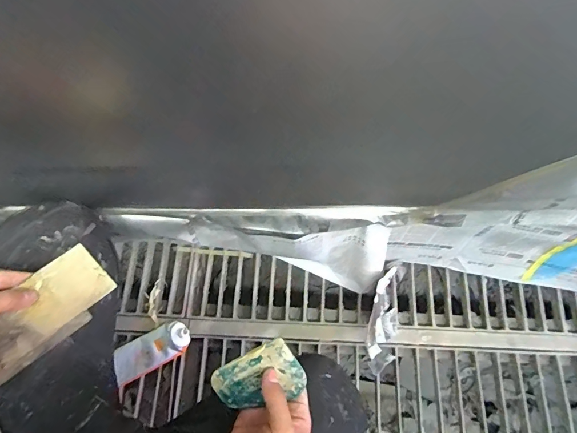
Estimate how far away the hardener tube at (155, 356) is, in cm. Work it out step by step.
Endpoints: (114, 371), (188, 329)
Actual size: about 18.4 cm
Size in pixels = sqrt((188 - 114)^2 + (371 - 329)^2) = 85 px
Focal length: about 370 px
Depth = focal length * actual size / size in pixels = 370 * 18.4 / 85 = 80.1 cm
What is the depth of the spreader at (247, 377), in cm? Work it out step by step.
Endpoints: (222, 402), (297, 360)
Actual size: about 9.4 cm
Size in pixels = sqrt((297 - 222)^2 + (402 - 360)^2) = 86 px
Depth = focal length * actual size / size in pixels = 370 * 9.4 / 86 = 40.4 cm
